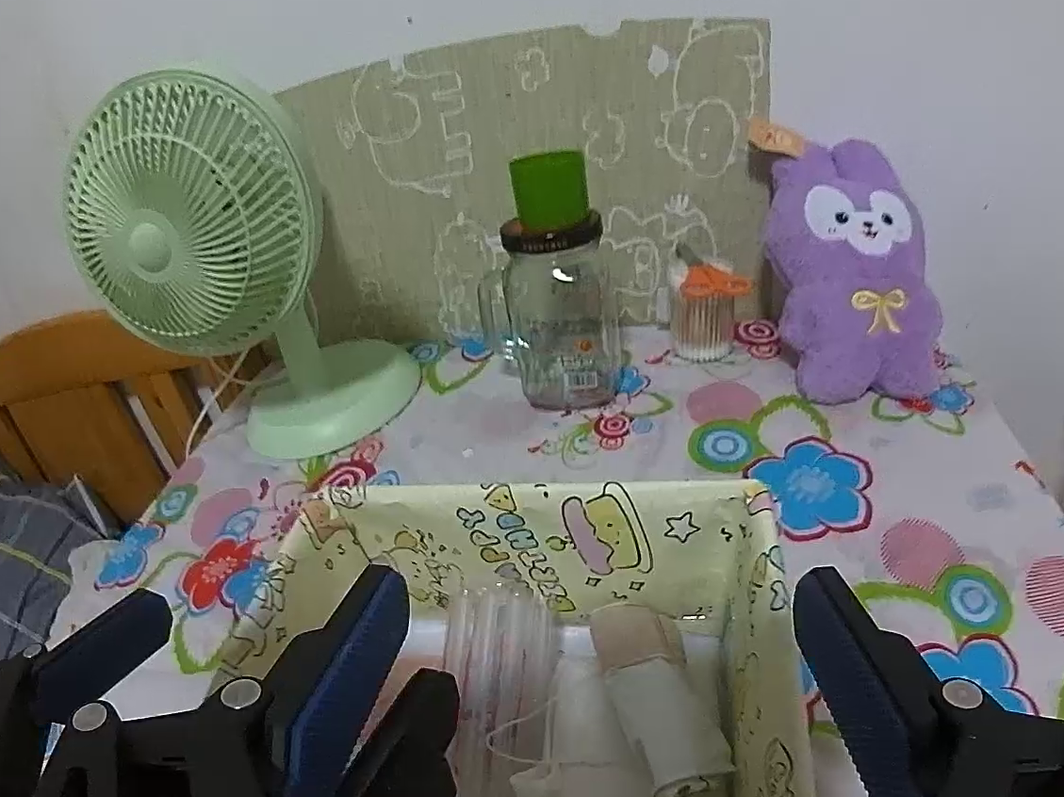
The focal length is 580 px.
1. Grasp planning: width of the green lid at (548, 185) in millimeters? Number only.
48
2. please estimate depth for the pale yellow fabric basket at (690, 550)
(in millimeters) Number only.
230
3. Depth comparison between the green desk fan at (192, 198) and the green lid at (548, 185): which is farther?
green lid
